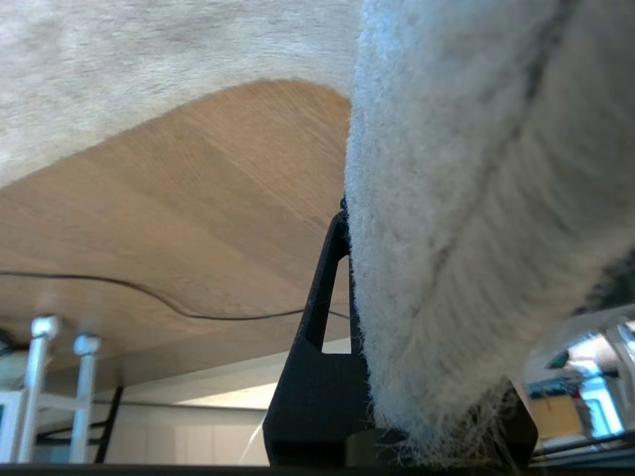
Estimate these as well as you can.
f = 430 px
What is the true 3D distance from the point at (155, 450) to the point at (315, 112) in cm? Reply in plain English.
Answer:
Close to 171.1 cm.
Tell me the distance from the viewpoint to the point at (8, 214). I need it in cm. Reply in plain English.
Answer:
54.7 cm or so.
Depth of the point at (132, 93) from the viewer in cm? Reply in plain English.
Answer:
Approximately 39.9 cm.
